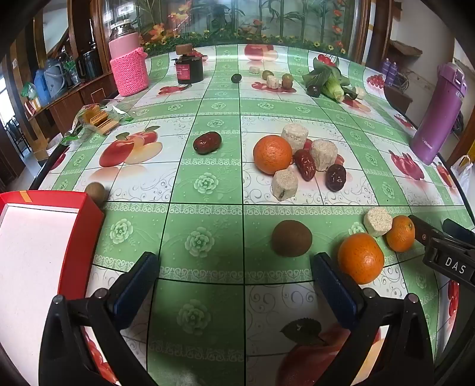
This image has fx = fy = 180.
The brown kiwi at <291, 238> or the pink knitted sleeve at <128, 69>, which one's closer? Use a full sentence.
Between the pink knitted sleeve at <128, 69> and the brown kiwi at <291, 238>, the one closer to the camera is the brown kiwi.
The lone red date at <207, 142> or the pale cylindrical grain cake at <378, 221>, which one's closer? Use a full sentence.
Between the pale cylindrical grain cake at <378, 221> and the lone red date at <207, 142>, the one closer to the camera is the pale cylindrical grain cake.
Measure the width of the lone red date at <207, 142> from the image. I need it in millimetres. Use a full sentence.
Width-wise, the lone red date at <207, 142> comes in at 20 mm.
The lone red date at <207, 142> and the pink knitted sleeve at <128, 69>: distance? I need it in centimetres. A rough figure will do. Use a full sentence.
From the lone red date at <207, 142> to the pink knitted sleeve at <128, 69> it is 30 cm.
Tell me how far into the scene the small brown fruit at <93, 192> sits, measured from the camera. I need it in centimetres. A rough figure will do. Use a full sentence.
From the lens, the small brown fruit at <93, 192> is about 12 cm away.
